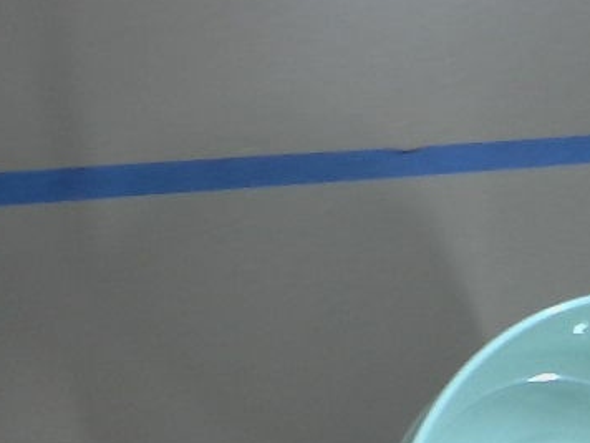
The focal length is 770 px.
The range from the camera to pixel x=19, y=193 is 234 mm.
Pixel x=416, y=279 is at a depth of 256 mm.
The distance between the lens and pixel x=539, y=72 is 271 mm.
